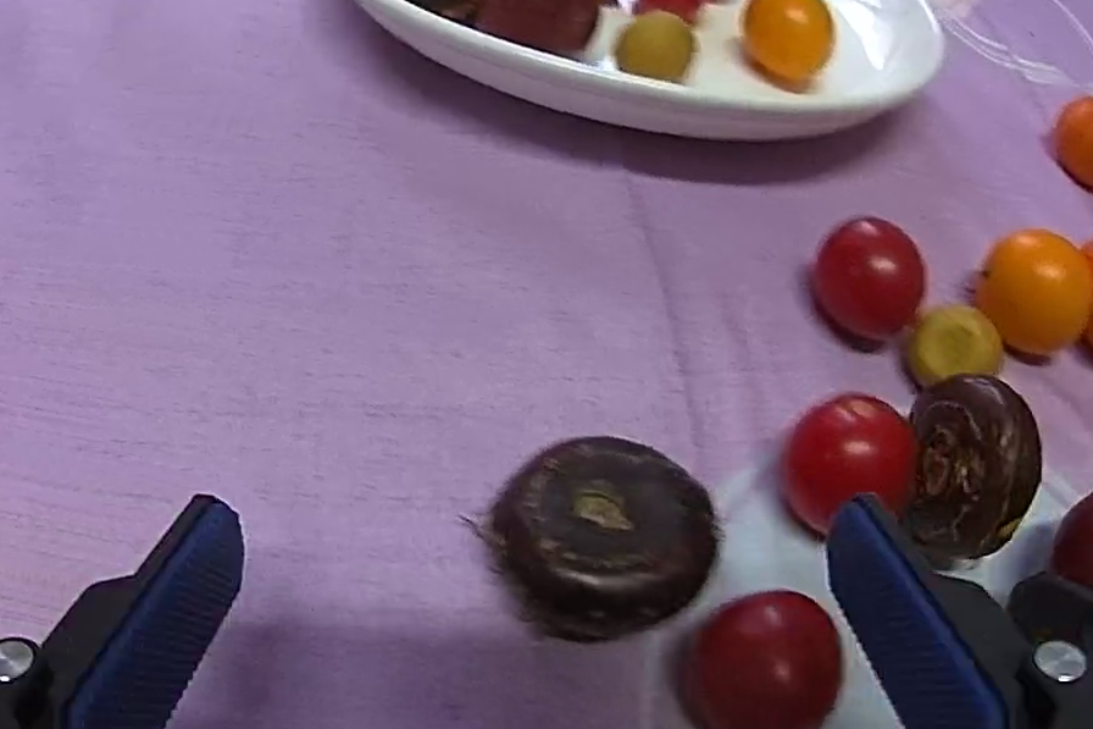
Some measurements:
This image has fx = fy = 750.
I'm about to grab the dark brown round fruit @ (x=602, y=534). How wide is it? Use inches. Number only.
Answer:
1.5
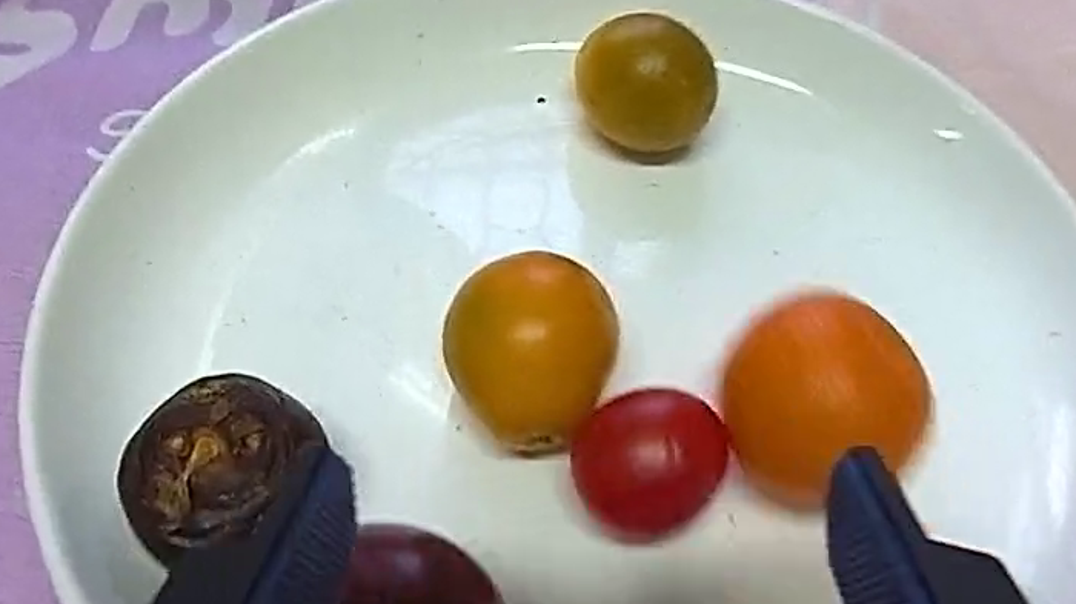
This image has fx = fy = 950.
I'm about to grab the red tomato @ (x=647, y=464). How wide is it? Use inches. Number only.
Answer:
1.2
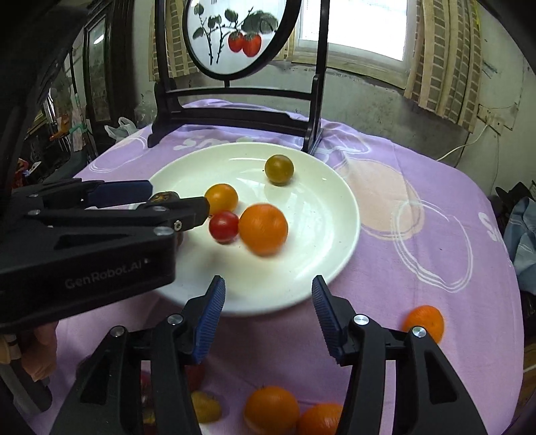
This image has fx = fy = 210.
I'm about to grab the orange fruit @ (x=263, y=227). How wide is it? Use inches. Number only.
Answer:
1.8
